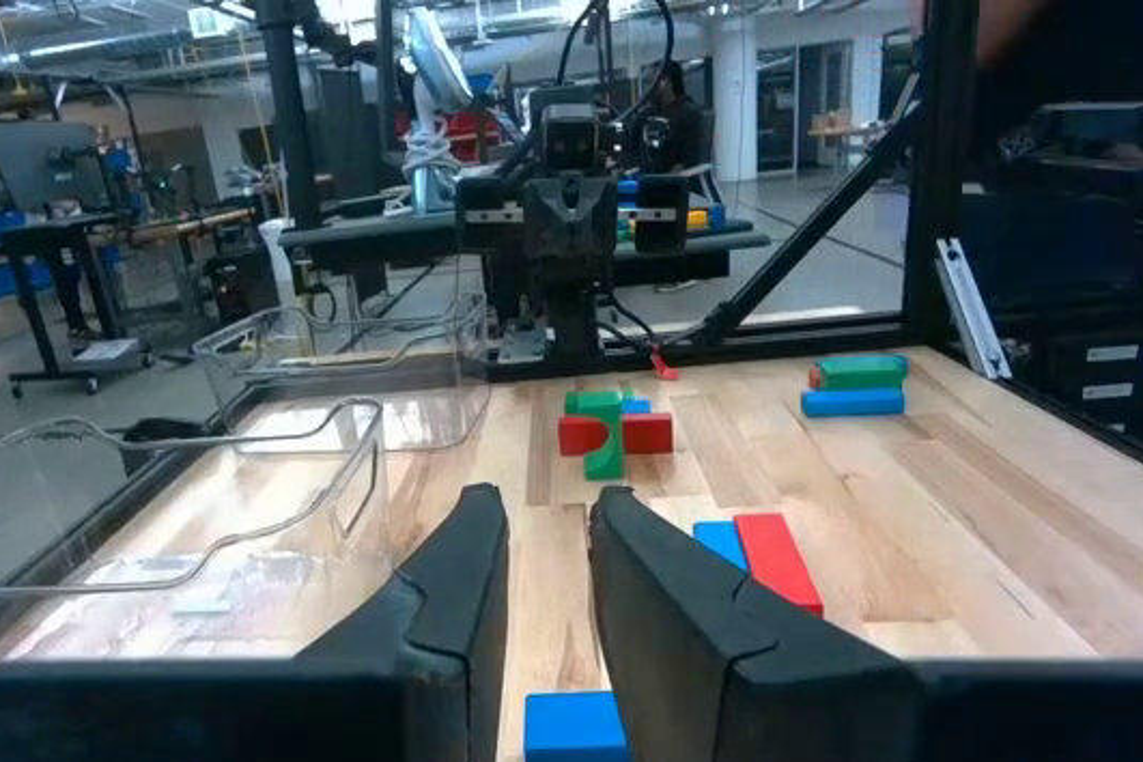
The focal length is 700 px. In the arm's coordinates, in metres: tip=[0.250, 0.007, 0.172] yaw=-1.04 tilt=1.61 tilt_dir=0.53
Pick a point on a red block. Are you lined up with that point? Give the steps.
Red block: pixel (784, 556)
Where the gripper would land if lowered vertically: below the image
Error right in the image ≈ 0.129 m
Error up in the image ≈ 0.221 m
Image right, in the arm's axes = (cos(yaw), sin(yaw)) = (cos(-1.04), sin(-1.04)) = (0.506, -0.862)
Image up, in the arm's axes = (-sin(yaw), cos(yaw)) = (0.862, 0.506)
Move = error right × image right + error up × image up = 0.129 × (0.506, -0.862) + 0.221 × (0.862, 0.506) = (0.256, 0.001) m
New position = tip + move = (0.250, 0.007) + (0.256, 0.001) = (0.506, 0.008) m
Distance to move = √(0.256² + 0.001²) = 0.256 m
Lined up (within 0.02 m)? 0.256 ≥ 0.02, so no
